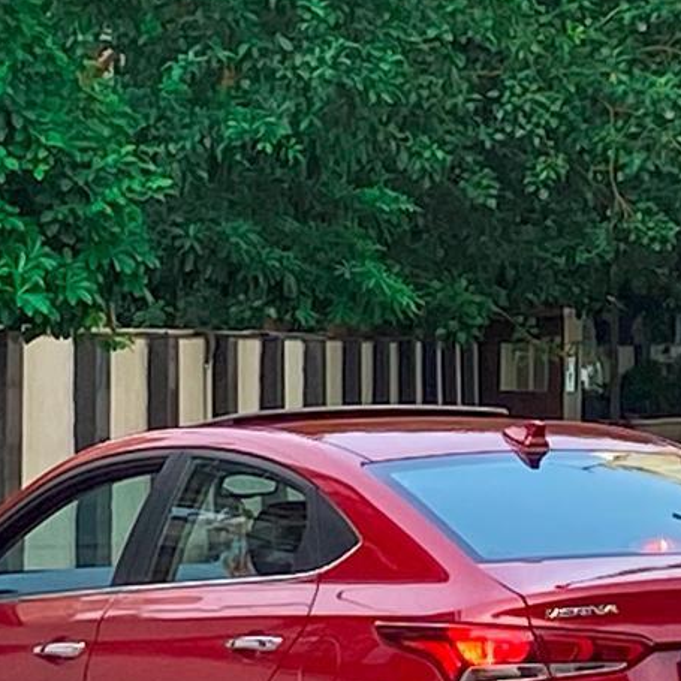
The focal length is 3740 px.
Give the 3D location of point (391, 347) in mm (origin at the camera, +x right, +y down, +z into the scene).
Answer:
(643, 95, 47310)

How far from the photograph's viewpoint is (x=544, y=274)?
144ft

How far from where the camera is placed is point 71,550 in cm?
1055

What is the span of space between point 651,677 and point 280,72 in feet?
75.7

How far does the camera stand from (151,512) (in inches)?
397

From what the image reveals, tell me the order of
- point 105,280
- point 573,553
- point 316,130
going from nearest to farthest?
1. point 573,553
2. point 105,280
3. point 316,130

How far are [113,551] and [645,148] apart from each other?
3084 centimetres

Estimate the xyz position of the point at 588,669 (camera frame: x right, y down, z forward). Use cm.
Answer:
(57, 76, 861)

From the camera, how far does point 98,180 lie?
24088 mm

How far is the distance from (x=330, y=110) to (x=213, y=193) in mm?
2362

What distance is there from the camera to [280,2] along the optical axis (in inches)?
1233

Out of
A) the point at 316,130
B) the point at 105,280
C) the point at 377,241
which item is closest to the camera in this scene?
the point at 105,280

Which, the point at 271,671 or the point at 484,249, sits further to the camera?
the point at 484,249

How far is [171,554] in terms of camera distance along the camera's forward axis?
9.95m

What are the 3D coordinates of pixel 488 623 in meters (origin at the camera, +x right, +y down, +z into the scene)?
(0.34, 0.65, 8.65)

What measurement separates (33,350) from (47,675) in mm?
15492

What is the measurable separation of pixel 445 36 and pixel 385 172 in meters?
3.30

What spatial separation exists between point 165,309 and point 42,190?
10699 mm

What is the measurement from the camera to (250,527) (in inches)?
382

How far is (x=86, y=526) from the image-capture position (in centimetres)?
1058

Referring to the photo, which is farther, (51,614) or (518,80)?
(518,80)

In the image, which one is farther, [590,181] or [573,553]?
[590,181]

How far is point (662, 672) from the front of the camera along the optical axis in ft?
28.4
